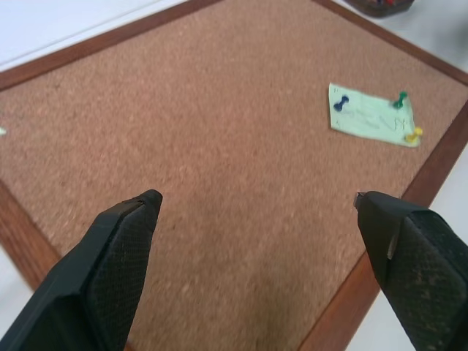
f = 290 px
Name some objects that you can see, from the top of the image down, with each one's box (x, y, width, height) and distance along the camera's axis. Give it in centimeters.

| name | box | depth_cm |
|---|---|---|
| cork board | [0, 0, 468, 351] | 21.0 |
| green paper note | [329, 83, 91, 64] | 22.5 |
| green push pin | [393, 91, 14, 18] | 23.7 |
| blue push pin | [333, 95, 17, 17] | 22.6 |
| yellow push pin | [405, 127, 18, 16] | 22.7 |

